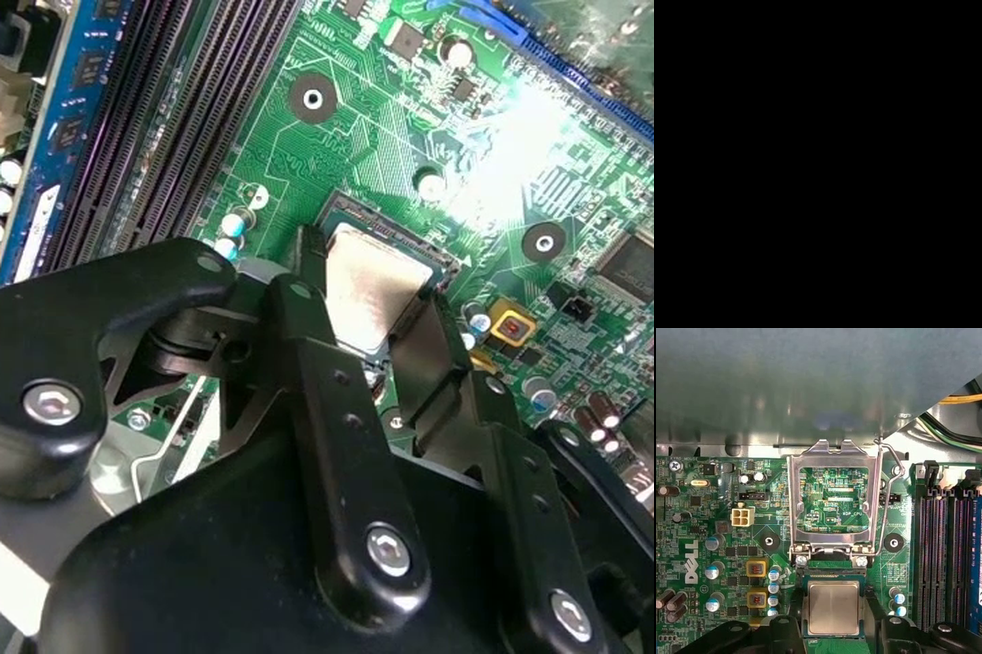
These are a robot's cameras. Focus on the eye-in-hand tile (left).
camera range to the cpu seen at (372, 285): 15.4 centimetres
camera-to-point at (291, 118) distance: 13.7 centimetres
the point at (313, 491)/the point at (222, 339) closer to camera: the point at (313, 491)
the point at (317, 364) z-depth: 9.1 centimetres
